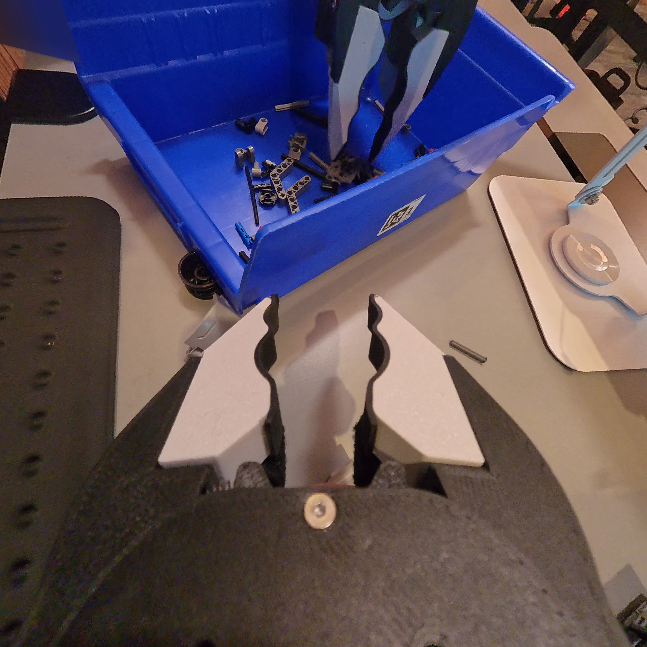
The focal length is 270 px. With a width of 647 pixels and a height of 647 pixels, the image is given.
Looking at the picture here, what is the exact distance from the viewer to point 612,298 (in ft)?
0.897

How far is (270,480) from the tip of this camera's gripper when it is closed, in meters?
0.117

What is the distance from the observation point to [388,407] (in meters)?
0.074

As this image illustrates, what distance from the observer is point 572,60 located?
1.542 feet

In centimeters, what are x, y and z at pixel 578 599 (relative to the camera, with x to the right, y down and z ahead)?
(4.0, 4.4, 4.3)

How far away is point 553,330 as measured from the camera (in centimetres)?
24.6

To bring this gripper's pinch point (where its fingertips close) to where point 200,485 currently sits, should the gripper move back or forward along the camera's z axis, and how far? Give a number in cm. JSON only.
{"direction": "back", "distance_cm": 9.6}

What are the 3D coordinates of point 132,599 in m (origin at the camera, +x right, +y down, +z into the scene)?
(-0.028, 0.040, 0.040)

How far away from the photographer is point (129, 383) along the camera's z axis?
0.174 m

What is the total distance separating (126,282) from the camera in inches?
7.75

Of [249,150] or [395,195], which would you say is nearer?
[395,195]

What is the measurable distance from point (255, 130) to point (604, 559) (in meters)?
0.446

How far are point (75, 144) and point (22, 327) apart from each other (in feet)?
0.577

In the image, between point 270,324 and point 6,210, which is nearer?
point 270,324

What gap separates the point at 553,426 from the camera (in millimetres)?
215

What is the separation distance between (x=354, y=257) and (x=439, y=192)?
0.088 m

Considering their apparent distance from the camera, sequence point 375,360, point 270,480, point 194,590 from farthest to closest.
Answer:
1. point 270,480
2. point 375,360
3. point 194,590

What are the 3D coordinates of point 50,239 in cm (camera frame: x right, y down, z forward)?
(-17.9, -5.5, 17.8)

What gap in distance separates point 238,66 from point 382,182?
20.9cm

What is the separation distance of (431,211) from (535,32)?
1.745 feet

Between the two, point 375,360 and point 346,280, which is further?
point 346,280

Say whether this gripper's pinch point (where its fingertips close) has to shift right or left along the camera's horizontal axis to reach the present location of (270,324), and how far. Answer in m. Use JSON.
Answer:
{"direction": "left", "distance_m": 0.023}

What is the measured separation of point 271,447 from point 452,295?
22.3 cm

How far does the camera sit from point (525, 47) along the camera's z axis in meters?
0.214

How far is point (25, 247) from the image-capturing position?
0.173 meters

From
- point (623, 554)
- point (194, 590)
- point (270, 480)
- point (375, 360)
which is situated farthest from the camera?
point (623, 554)

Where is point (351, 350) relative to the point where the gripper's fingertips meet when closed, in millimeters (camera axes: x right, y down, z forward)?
(21, 35, 56)
